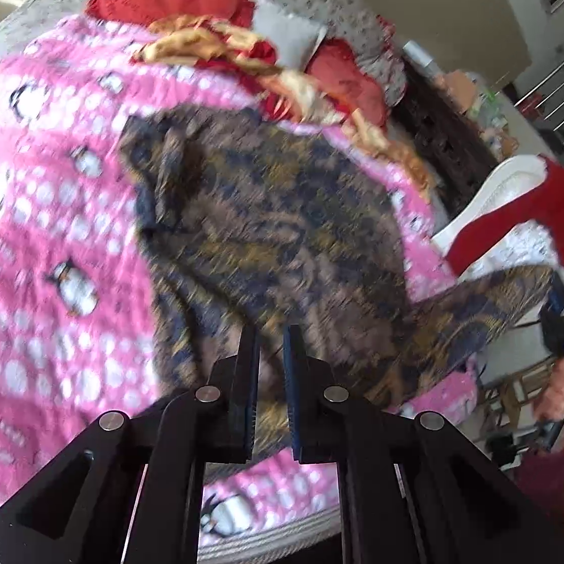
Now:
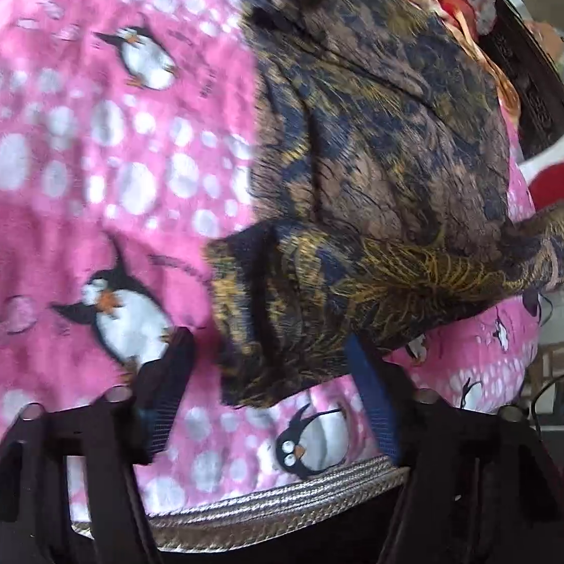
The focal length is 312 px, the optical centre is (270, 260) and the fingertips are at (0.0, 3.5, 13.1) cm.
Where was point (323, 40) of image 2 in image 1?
[201, 229]
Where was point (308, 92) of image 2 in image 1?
[187, 290]
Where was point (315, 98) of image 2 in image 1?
[192, 292]
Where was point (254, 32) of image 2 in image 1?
[145, 245]
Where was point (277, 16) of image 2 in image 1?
[160, 227]
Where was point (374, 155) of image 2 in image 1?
[246, 321]
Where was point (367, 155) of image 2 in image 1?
[239, 324]
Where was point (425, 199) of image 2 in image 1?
[300, 336]
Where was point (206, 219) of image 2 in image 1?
[131, 397]
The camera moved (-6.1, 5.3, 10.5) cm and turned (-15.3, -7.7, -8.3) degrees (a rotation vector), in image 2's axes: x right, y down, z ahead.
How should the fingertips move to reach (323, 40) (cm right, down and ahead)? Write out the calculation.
Same point in image 1: (201, 229)
Lens distortion: too large to triangulate
Depth by eye ≈ 20.3 cm
Right of the camera ≈ 4.2 cm
Down from the camera ≈ -17.8 cm
Offset = (right, down, depth) - fingertips = (4.2, -17.8, 20.3) - (0.0, 3.5, 13.1) = (4.2, -21.3, 7.2) cm
Between the fingers? no
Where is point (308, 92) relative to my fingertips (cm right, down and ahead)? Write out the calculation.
Same point in image 1: (187, 290)
Lens distortion: too large to triangulate
Depth by eye ≈ 18.0 cm
Right of the camera ≈ 2.5 cm
Down from the camera ≈ -10.9 cm
Offset = (right, down, depth) - fingertips = (2.5, -10.9, 18.0) - (0.0, 3.5, 13.1) = (2.5, -14.4, 4.9) cm
Between the fingers? no
